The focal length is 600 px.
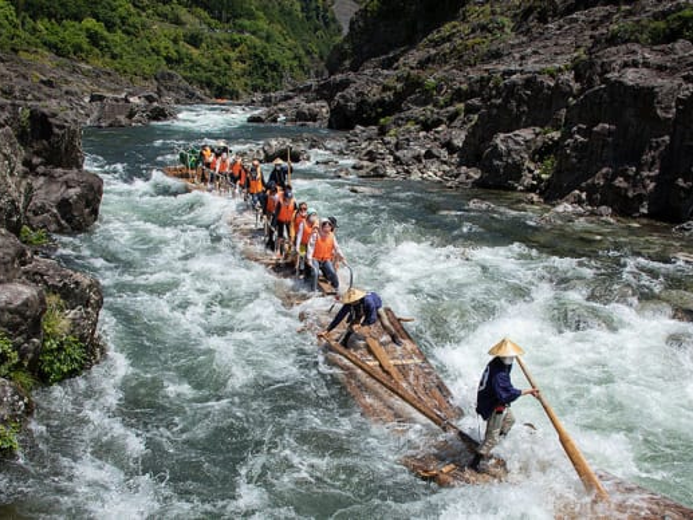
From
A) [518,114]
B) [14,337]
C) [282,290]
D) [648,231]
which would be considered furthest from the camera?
[518,114]

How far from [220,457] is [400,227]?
45.6 ft

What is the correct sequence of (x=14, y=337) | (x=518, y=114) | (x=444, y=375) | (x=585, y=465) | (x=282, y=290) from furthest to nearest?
(x=518, y=114) > (x=282, y=290) > (x=444, y=375) > (x=14, y=337) > (x=585, y=465)

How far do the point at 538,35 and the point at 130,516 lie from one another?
52.6 meters

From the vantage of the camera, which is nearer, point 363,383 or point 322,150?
point 363,383

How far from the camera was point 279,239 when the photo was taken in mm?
17868

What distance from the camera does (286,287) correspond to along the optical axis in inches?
621

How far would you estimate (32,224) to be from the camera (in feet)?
62.8

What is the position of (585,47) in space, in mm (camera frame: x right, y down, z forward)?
(15958, -14207, 39747)

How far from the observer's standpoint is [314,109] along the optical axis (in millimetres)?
66027

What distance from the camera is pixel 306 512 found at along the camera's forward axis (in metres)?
8.16

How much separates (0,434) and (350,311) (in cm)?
638

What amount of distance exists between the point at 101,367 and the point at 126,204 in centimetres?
1459

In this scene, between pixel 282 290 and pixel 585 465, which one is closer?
pixel 585 465

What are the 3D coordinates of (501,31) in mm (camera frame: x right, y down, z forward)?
(15912, -23367, 61144)

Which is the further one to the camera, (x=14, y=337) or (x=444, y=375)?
(x=444, y=375)

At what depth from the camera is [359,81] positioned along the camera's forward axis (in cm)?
6987

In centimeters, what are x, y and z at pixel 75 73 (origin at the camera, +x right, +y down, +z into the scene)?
(-3440, -2381, 7852)

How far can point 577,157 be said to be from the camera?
2594cm

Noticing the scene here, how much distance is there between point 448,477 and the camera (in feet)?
28.2

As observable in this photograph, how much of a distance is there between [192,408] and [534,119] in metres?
26.3

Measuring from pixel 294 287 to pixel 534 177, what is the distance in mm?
17544

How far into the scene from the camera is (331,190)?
94.3ft
